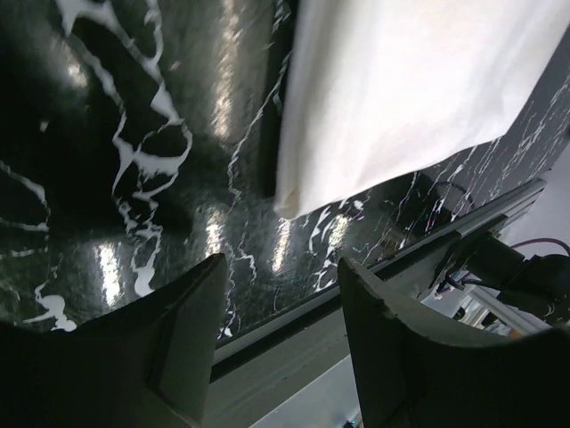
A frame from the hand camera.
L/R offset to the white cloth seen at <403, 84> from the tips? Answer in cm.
5.8 centimetres right or so.
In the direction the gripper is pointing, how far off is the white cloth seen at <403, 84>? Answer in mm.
Close to 75 millimetres.
